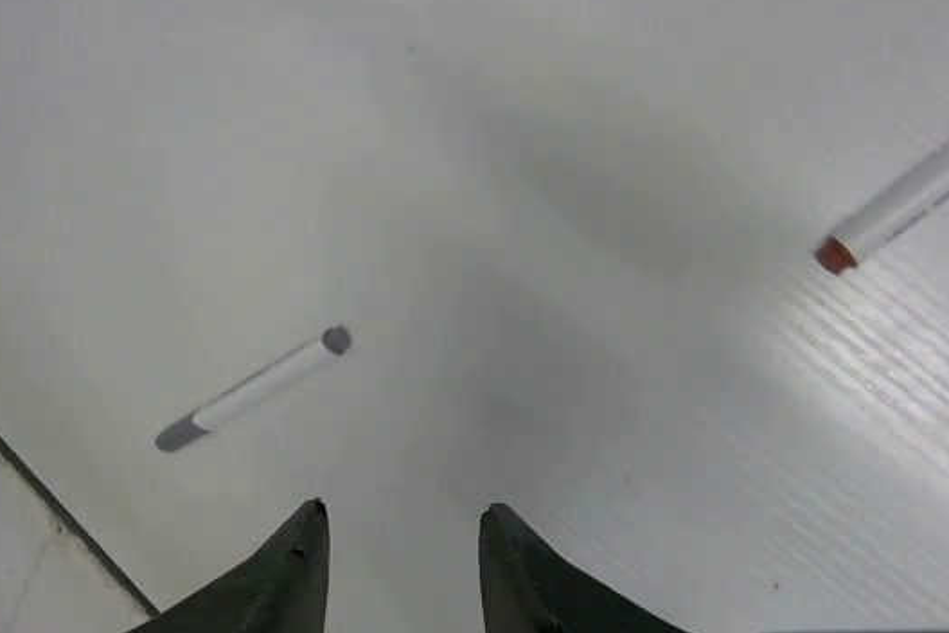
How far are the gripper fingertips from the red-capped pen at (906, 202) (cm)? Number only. 18.7
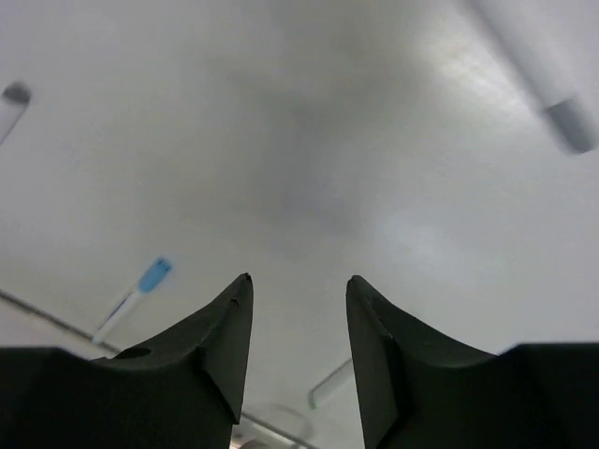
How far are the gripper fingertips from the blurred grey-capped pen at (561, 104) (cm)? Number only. 15.1
